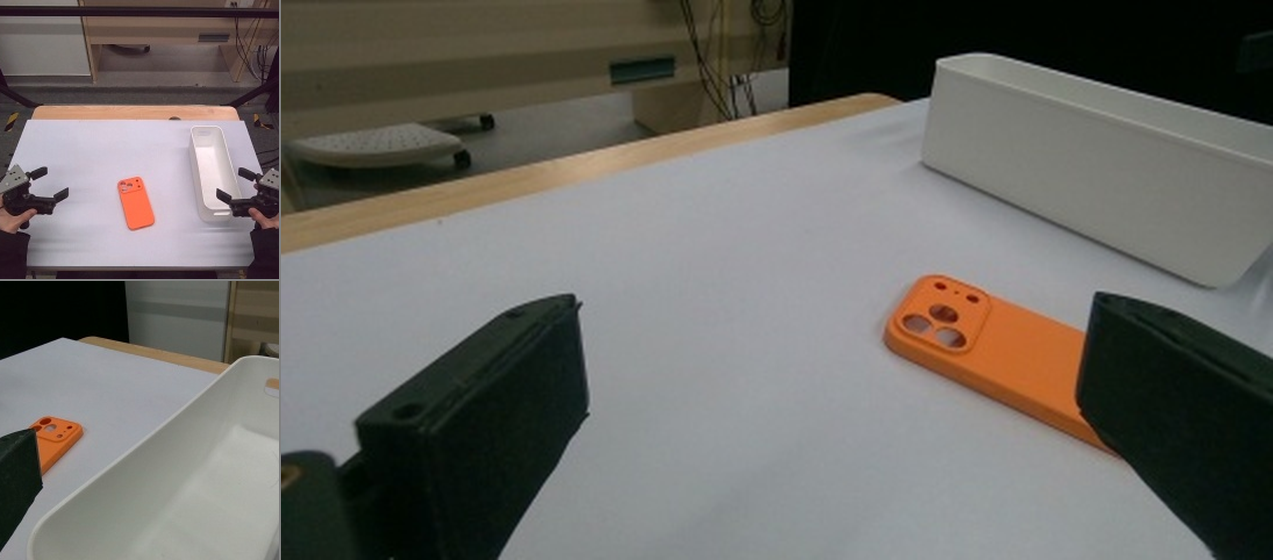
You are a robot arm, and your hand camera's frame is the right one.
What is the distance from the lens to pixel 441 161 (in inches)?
65.90

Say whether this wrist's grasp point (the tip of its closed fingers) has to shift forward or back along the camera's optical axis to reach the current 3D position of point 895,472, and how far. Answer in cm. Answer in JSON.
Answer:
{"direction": "forward", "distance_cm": 10.6}

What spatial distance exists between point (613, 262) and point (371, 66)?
1153 millimetres

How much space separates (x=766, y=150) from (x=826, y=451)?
13.25 inches

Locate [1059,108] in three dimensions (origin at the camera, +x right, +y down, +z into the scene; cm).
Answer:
(21.1, -12.9, 37.7)

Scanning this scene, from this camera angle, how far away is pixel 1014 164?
420 mm

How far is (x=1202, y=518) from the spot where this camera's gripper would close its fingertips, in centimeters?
7.0

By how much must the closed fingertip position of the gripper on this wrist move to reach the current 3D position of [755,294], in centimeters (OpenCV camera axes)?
(-2.3, 0.2, 19.7)

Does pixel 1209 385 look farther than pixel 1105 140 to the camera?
No

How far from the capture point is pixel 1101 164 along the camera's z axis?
1.217 ft

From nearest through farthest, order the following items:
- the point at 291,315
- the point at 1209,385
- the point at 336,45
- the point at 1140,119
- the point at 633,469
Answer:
the point at 1209,385
the point at 633,469
the point at 291,315
the point at 1140,119
the point at 336,45

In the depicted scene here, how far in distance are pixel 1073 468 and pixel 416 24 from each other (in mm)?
1405

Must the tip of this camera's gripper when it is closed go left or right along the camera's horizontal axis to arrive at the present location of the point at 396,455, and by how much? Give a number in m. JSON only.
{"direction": "left", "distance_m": 0.049}

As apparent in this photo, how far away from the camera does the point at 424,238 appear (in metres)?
0.327

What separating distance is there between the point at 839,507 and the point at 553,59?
1.423 metres

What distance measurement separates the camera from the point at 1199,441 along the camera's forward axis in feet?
0.217

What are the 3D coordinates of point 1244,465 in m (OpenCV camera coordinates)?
(0.056, 0.022, 0.061)

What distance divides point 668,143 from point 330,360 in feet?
1.179

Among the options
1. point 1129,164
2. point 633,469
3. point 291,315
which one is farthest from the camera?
point 1129,164

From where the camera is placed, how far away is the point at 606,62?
4.612 feet

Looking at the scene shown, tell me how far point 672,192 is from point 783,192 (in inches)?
3.53

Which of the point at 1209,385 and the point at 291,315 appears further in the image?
the point at 291,315

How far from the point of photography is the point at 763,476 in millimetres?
212

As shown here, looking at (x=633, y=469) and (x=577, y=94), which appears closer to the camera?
(x=633, y=469)

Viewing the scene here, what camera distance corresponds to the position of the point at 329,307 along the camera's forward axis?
27.0 cm

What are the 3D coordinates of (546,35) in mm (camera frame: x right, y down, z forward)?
(-581, -616, 1269)

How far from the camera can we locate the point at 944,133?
1.499 feet
